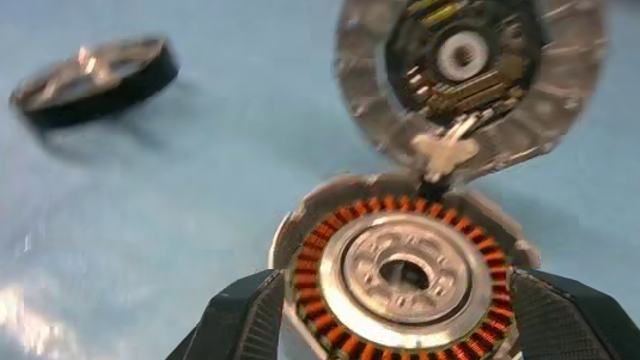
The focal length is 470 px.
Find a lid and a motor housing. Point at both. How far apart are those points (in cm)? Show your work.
Lid: pixel (469, 58), depth ≈ 16.3 cm
Motor housing: pixel (400, 291), depth ≈ 15.4 cm
Offset across the image ≈ 8.4 cm
Depth offset = 16.3 - 15.4 = 0.9 cm
Distance = √(offset across the image² + depth offset²) = √(8.4² + 0.9²) = 8.4 cm
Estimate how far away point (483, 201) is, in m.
0.182
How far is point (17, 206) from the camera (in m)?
0.212
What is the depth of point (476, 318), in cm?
14.8
